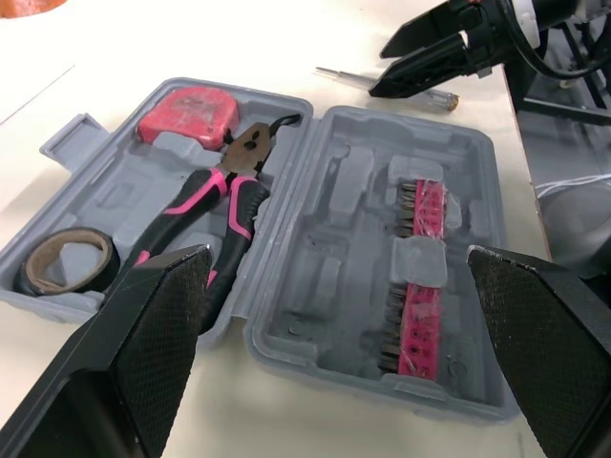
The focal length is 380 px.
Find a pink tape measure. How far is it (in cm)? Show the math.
Pixel: (188, 113)
Opposite edges: (150, 111), (237, 122)
Apparent size = sqrt((237 - 150)**2 + (122 - 111)**2) = 88 px
True size ~ 6.1 cm
Depth = focal length * true size / apparent size = 380 * 6.1 / 88 = 26.3 cm
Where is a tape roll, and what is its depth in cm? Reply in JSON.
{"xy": [66, 260], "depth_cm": 19.2}
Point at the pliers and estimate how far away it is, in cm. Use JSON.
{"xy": [211, 205], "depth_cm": 22.3}
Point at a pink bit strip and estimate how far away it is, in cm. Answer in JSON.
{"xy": [420, 330], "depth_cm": 17.4}
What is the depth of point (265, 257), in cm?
19.2
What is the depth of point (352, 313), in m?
0.19
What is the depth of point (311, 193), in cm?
22.6
